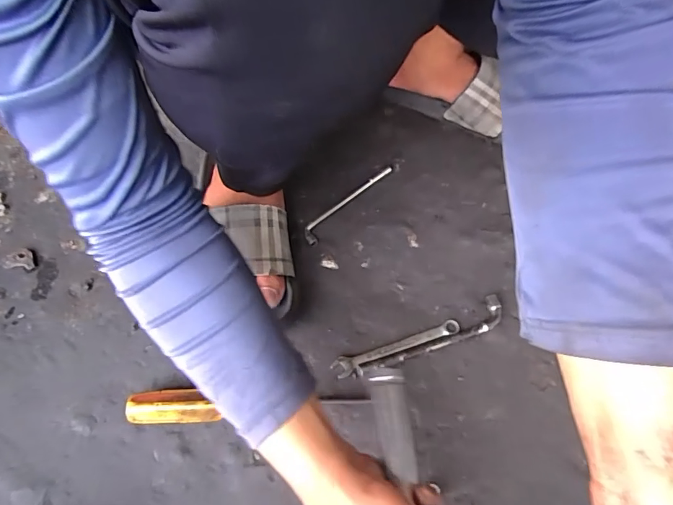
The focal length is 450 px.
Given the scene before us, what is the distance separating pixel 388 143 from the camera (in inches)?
24.11

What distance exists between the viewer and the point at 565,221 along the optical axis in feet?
0.753

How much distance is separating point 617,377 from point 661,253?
0.195 feet

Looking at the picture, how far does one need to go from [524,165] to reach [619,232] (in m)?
0.059

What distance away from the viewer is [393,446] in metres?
0.328

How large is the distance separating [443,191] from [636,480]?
42.0 centimetres

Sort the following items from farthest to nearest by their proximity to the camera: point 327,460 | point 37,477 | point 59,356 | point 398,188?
point 398,188
point 59,356
point 37,477
point 327,460

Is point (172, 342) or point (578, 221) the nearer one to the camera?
point (578, 221)

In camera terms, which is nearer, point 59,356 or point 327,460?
point 327,460

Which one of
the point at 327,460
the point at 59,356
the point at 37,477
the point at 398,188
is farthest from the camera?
the point at 398,188

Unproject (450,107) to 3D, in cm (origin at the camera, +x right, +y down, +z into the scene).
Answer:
(15.3, -19.6, 61.1)

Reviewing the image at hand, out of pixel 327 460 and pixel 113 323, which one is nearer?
pixel 327 460

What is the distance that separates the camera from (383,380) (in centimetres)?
36.3

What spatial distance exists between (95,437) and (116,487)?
0.050 meters

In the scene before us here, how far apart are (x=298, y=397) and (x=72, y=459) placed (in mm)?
248

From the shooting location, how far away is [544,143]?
23.9 centimetres

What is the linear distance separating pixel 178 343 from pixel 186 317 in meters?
0.020

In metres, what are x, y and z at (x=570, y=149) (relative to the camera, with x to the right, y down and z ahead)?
(0.117, -0.052, 0.229)

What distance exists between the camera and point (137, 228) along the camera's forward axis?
299mm

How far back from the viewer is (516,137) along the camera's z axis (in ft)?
0.832

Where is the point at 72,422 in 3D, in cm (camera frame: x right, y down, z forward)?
(-24.9, 16.0, 40.8)

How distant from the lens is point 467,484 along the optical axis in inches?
16.01

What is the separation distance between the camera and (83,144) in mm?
245
